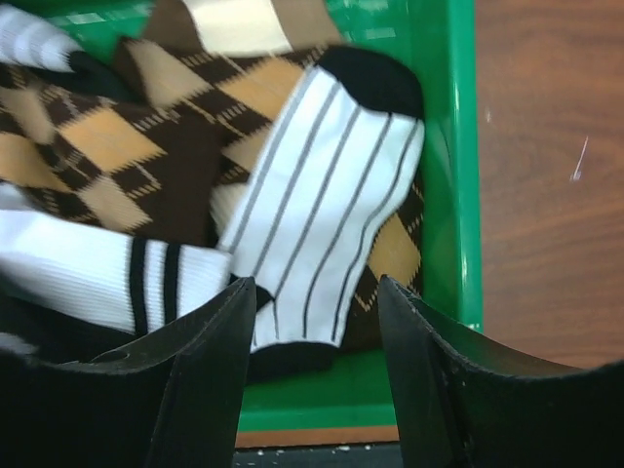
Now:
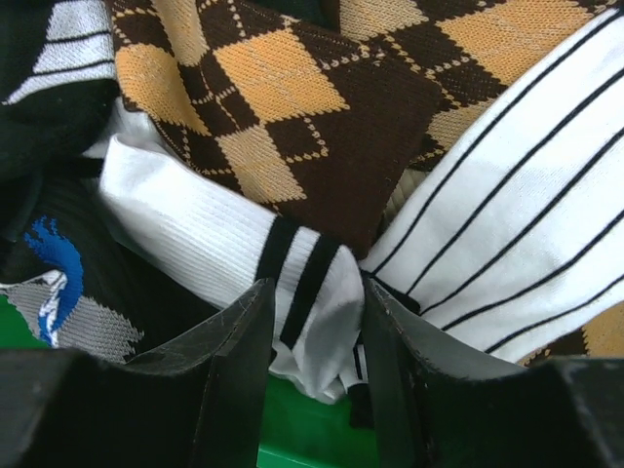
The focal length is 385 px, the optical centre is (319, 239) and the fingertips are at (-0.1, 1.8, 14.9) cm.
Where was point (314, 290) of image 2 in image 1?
[173, 287]
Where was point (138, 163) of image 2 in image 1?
[11, 221]
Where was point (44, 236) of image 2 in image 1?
out of view
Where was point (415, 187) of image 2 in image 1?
[236, 200]
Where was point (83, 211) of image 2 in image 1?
out of view
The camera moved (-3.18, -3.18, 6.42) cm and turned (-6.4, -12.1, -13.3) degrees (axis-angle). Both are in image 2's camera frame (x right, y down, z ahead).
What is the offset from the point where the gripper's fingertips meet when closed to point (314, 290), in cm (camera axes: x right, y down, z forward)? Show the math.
Match in image 1: (173, 287)
Lens distortion: small
Without the rotation = (173, 287) rotated by (6.4, 12.1, 13.3) degrees = (258, 219)
Disparity in y = 219 - 290 = -71 px
Pixels from centre = 219 - 239 = -20 px
Depth = (focal length * move down - pixels from centre * move ahead) / disparity = (385 * (-3.18) - (-20) * 6.42) / (-71) = (-1224.3 - (-128.4)) / (-71) = -1095.9 / (-71) = 15.4 cm
Right of the camera = (x - centre x) * depth / focal length = (314 - 319) * 15.4 / 385 = -0.2 cm
Down from the camera = (y - centre y) * depth / focal length = (290 - 239) * 15.4 / 385 = 2.0 cm
Offset = (right, down, depth) - fingertips = (-0.2, 2.0, 15.4) - (-0.1, 1.8, 14.9) = (-0.1, 0.2, 0.5) cm
Would the fingertips close on that exact spot? yes
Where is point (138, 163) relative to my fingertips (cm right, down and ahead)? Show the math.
Match in image 1: (11, 221)
Lens distortion: small
Without the rotation = (11, 221) rotated by (6.4, 12.1, 13.3) degrees = (137, 128)
Disparity in y = 128 - 163 = -35 px
Pixels from centre = 128 - 239 = -111 px
Depth = (focal length * move down - pixels from centre * move ahead) / disparity = (385 * (-3.18) - (-111) * 6.42) / (-35) = (-1224.3 - (-712.62)) / (-35) = -511.68 / (-35) = 14.6 cm
Right of the camera = (x - centre x) * depth / focal length = (138 - 319) * 14.6 / 385 = -6.9 cm
Down from the camera = (y - centre y) * depth / focal length = (163 - 239) * 14.6 / 385 = -2.9 cm
Offset = (right, down, depth) - fingertips = (-6.9, -2.9, 14.6) - (-0.1, 1.8, 14.9) = (-6.8, -4.7, -0.3) cm
Would the fingertips close on that exact spot? no
